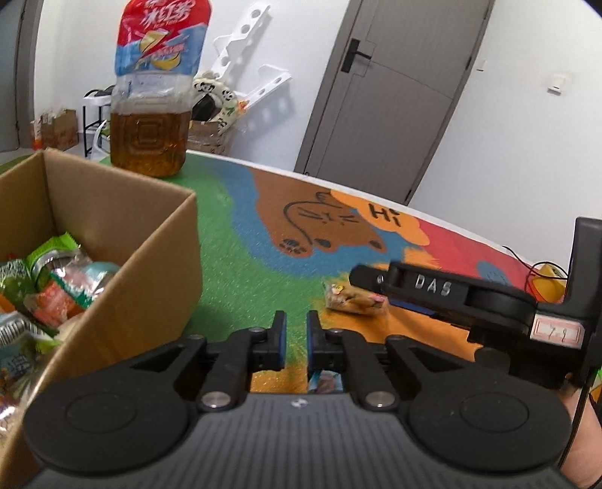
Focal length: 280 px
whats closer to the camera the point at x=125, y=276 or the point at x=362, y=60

the point at x=125, y=276

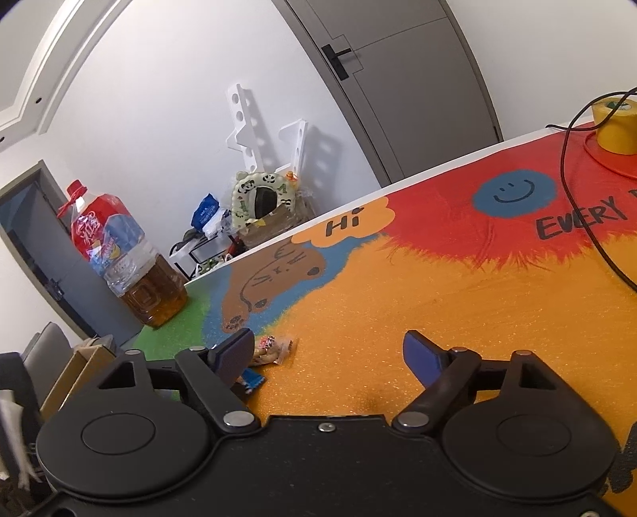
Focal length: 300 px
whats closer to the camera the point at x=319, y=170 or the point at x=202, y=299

the point at x=202, y=299

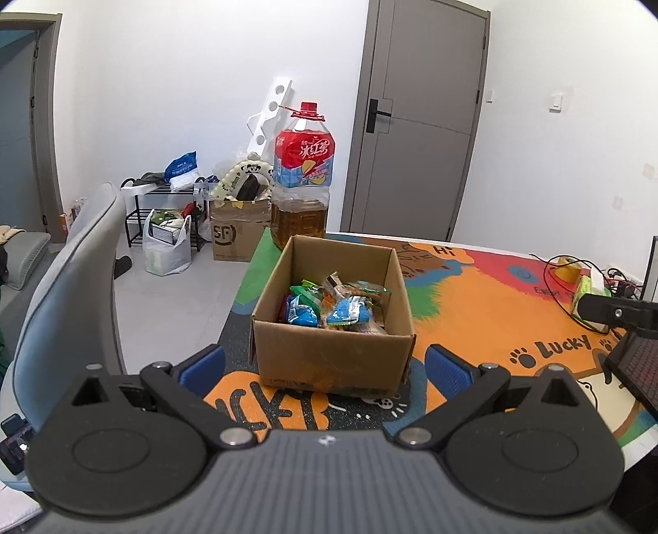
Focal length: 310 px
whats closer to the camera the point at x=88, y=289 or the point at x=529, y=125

the point at x=88, y=289

